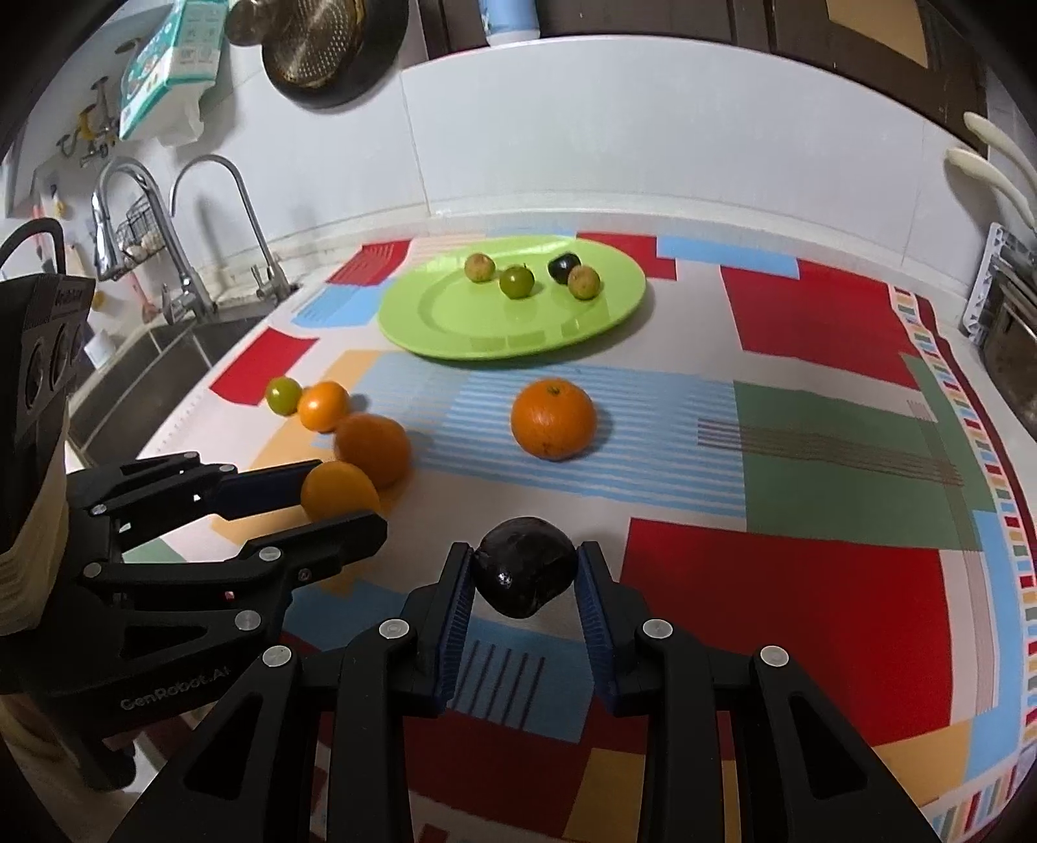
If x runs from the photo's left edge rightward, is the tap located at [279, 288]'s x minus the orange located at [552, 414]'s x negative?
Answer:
yes
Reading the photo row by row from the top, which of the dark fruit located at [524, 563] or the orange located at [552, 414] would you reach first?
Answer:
the orange
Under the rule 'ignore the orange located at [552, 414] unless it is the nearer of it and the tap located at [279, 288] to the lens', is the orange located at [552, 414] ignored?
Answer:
no
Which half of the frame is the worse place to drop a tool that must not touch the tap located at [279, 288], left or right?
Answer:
left
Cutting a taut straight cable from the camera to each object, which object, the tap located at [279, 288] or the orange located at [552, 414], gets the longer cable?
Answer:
the tap
